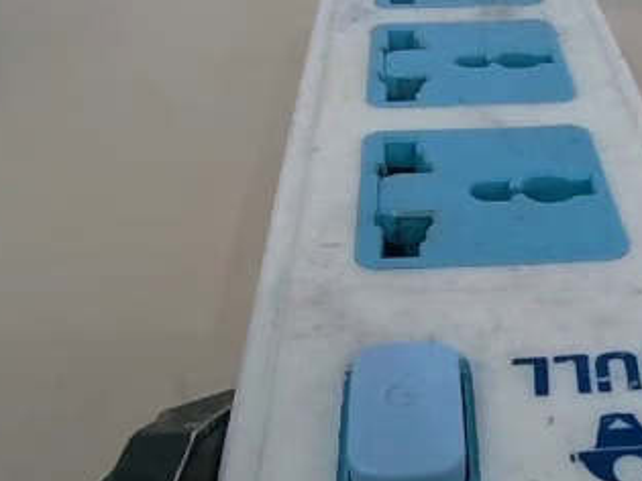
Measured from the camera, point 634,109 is 119 millimeters away.
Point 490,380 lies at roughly 77 millimeters from the camera.
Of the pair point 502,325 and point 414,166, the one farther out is point 414,166.
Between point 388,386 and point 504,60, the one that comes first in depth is point 388,386.
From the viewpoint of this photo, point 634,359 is 76 millimeters away.
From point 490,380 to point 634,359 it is 15 millimeters.
